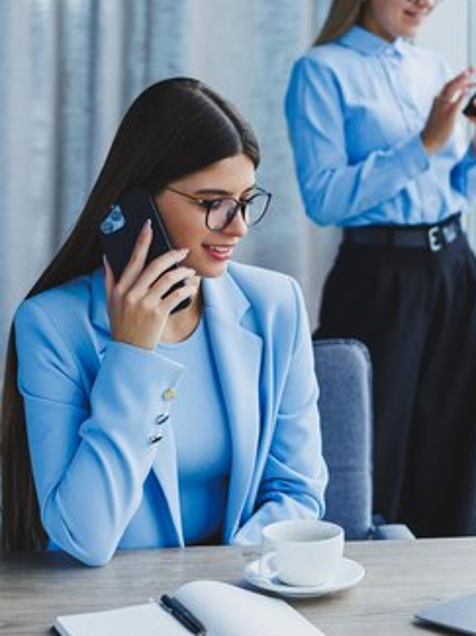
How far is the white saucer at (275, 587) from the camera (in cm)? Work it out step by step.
Edges: (243, 578), (364, 578)
Physical size ~ 13.2 cm
Size in pixels = 364 - 243 = 121 px
Focal length ~ 1440 px
Distance = focal length * physical size / size in pixels = 1440 * 13.2 / 121 = 157.1 cm
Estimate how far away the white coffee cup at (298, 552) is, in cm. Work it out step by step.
Edges: (262, 551), (344, 551)
Physical size ~ 8.9 cm
Size in pixels = 344 - 262 = 82 px
Distance = focal length * physical size / size in pixels = 1440 * 8.9 / 82 = 156.3 cm
